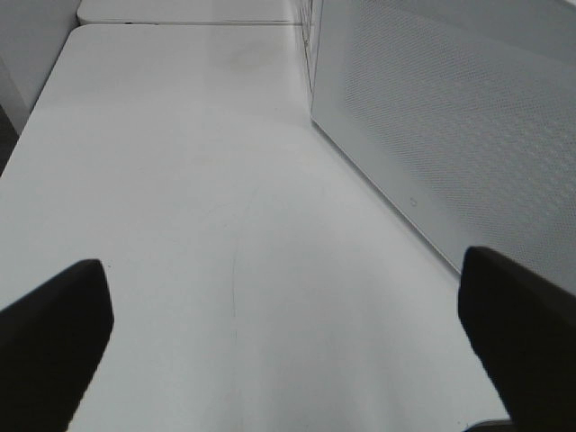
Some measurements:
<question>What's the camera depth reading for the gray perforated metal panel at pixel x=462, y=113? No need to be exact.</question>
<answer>0.34 m</answer>
